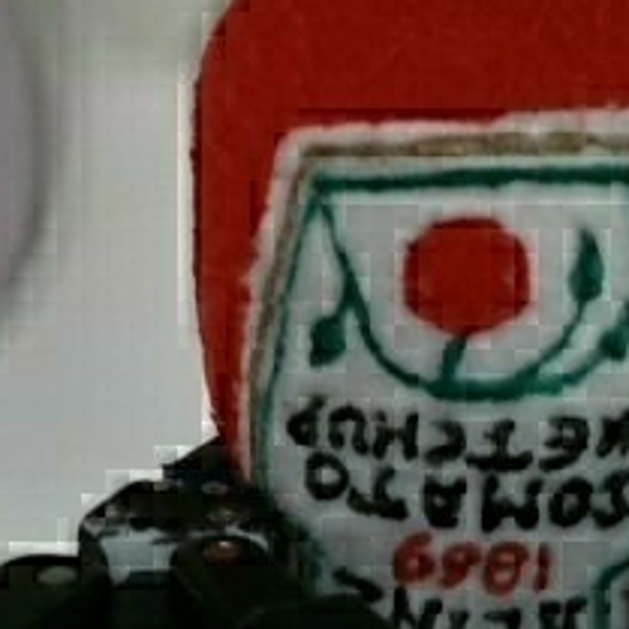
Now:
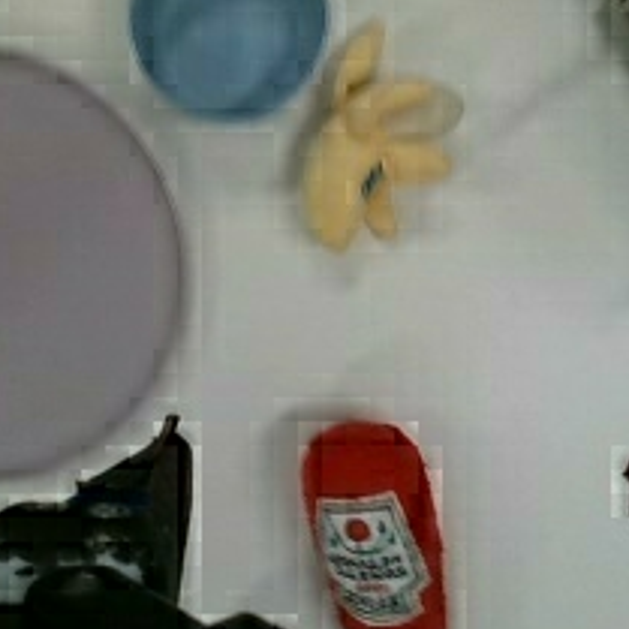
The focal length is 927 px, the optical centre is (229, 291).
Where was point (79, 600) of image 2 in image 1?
on the gripper
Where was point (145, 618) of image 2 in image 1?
on the gripper
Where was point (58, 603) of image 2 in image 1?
on the gripper
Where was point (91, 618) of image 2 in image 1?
on the gripper
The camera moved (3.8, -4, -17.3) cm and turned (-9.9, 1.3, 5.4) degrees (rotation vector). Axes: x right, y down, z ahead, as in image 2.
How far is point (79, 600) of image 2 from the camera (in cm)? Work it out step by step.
Same point in image 1: it moves with the camera, so can't triangulate
Depth ≈ 9.8 cm
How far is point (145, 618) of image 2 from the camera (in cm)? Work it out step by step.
Same point in image 1: it moves with the camera, so can't triangulate
Depth ≈ 9.6 cm
